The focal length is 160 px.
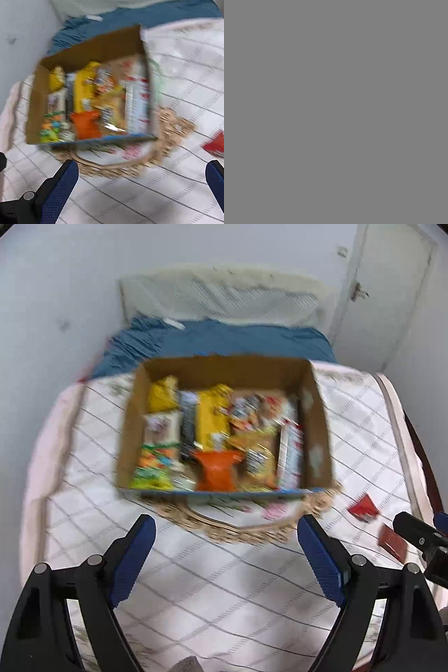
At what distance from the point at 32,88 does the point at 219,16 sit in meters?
1.285

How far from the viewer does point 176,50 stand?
374 mm

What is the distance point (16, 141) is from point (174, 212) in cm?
53.3

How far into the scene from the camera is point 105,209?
276 millimetres

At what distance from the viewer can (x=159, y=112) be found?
0.367 m

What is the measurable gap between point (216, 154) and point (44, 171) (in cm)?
41.4

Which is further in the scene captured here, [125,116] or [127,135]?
[125,116]

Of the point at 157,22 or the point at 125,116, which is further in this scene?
the point at 157,22

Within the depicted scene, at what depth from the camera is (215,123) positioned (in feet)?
0.974

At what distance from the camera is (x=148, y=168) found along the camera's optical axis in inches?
12.43

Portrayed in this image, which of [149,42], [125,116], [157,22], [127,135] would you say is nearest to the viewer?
[127,135]

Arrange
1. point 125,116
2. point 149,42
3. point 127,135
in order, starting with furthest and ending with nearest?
1. point 149,42
2. point 125,116
3. point 127,135

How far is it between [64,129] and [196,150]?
332mm

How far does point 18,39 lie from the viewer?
100.0 cm

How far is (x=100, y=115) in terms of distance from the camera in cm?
38.4

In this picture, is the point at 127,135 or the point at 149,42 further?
the point at 149,42

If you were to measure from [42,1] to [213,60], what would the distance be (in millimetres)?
1634

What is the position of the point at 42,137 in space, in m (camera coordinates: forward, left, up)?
(0.416, 0.195, -0.067)

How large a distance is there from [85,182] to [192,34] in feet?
1.463

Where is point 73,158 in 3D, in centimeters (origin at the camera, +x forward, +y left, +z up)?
(39.3, 10.1, -11.5)

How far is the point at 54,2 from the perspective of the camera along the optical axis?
133.4 cm

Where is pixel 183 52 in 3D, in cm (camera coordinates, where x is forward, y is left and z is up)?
(36.5, -17.6, 15.5)

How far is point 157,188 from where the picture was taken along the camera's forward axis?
27.9cm
